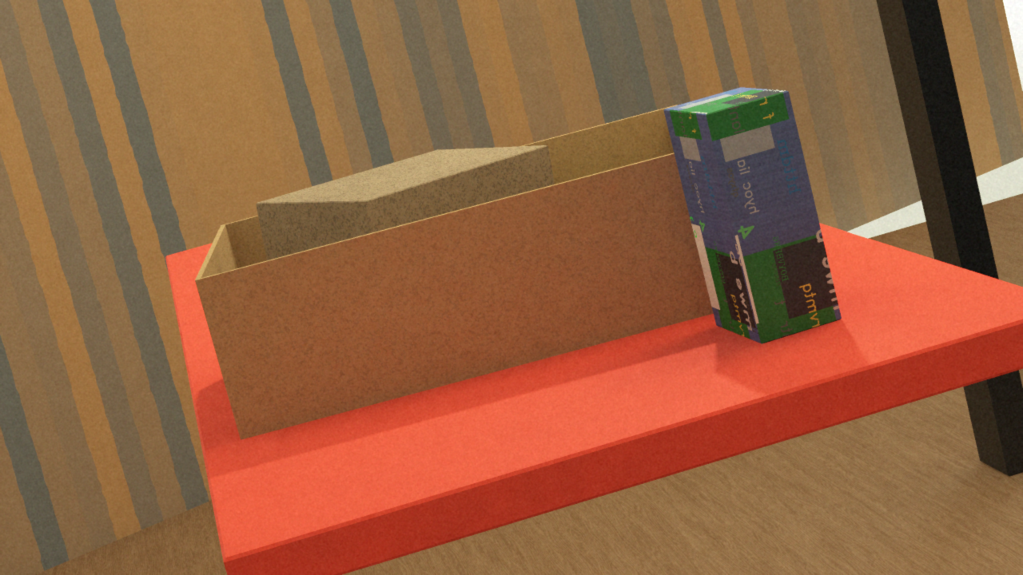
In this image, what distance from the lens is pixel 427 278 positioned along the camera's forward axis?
5.045 ft

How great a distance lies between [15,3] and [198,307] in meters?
2.901

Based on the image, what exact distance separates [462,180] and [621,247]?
6.25 inches

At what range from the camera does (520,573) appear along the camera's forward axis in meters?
4.035

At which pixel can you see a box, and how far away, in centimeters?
(753, 213), 141.3 centimeters

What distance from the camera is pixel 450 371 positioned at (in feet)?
5.085

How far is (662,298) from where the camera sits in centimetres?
155.2

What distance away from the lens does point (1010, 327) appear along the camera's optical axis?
1.312 metres

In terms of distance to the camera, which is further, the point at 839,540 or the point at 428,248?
the point at 839,540

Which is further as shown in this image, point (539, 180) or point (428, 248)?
point (539, 180)

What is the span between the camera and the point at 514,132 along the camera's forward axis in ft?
18.910

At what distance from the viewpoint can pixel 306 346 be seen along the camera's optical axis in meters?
1.539

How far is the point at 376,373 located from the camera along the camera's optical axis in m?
1.546

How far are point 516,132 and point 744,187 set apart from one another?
437.6cm

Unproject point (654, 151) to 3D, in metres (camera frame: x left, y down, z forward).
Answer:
(-0.121, -0.116, 1.834)

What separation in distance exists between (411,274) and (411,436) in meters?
0.157

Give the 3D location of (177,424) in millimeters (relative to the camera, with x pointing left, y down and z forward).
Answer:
(801, 328, 5165)

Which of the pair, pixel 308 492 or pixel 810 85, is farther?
pixel 810 85
